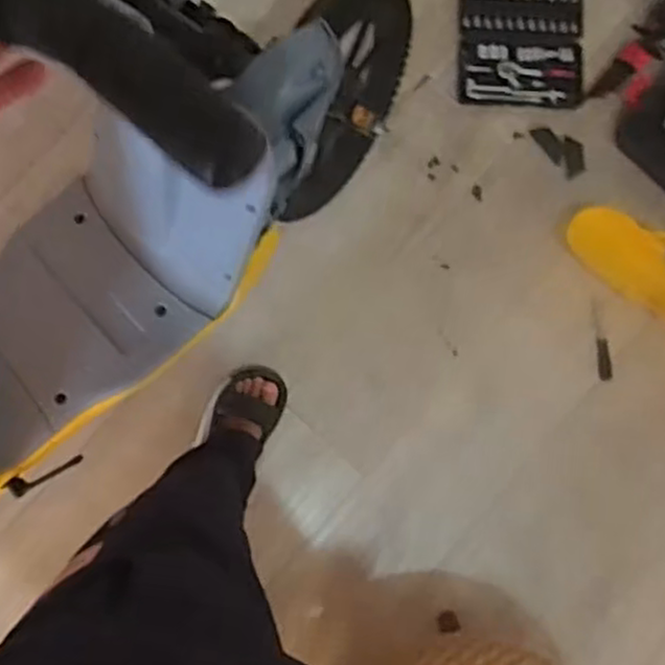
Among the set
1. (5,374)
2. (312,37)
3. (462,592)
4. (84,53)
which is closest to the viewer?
(84,53)

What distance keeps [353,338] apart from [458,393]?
214 millimetres

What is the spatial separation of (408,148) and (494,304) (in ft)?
1.044

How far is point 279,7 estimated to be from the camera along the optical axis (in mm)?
1398

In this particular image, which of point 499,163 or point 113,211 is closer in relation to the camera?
point 113,211

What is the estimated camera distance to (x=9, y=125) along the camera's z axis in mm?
1296

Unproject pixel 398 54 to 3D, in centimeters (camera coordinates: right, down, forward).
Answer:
(10.4, -44.4, 126.9)

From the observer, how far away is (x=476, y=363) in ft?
4.666

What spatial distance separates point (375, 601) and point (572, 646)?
0.389 metres

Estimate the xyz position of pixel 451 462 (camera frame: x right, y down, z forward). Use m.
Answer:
(0.213, 0.237, 1.418)

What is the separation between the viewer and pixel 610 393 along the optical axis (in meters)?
1.445

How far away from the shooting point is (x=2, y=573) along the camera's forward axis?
1.287m

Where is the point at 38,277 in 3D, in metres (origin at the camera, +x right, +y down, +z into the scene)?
(-0.414, -0.077, 1.065)

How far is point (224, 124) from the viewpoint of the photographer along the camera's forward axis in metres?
0.305

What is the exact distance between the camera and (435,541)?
140.1cm

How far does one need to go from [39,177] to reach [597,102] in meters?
0.998

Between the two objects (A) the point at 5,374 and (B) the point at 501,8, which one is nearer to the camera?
(A) the point at 5,374

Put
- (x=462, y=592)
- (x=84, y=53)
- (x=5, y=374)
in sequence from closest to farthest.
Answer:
1. (x=84, y=53)
2. (x=5, y=374)
3. (x=462, y=592)

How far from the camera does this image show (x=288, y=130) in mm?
850

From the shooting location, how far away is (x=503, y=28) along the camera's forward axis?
1428mm

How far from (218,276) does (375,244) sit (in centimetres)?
46.5

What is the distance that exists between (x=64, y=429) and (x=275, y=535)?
47.3 cm
